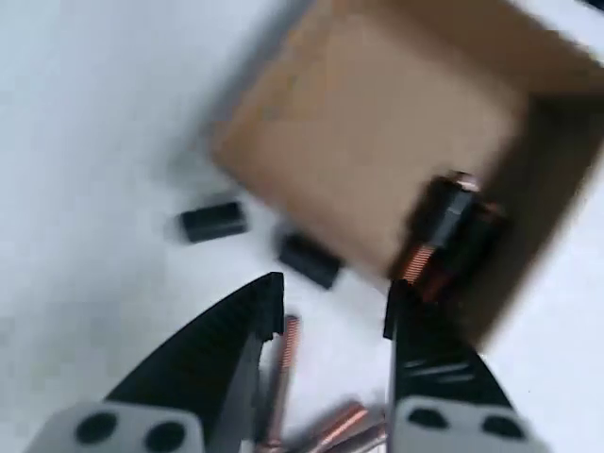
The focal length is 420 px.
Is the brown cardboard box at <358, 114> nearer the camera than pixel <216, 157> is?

nope

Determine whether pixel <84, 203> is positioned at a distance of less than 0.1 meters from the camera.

nope

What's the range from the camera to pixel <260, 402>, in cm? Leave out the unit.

22.4

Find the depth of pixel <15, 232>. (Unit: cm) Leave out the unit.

22.6

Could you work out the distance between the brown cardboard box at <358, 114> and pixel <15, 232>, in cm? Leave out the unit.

19.7

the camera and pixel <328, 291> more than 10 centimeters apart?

yep

